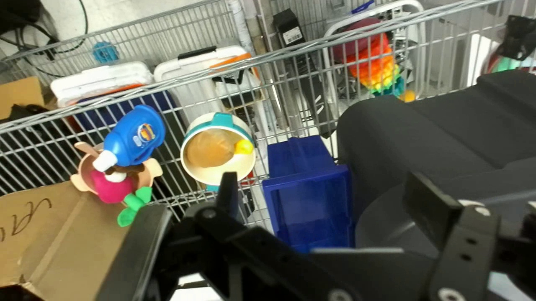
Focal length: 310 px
the blue bottle located at (135, 138) width, estimated (inches): 2.8
the blue bottle located at (135, 138) major axis length (inches): 4.6
the yellow handle located at (243, 145) distance from lens (inches): 19.4
spatial distance the blue bottle located at (135, 138) to the yellow handle located at (243, 145) (inches): 6.4
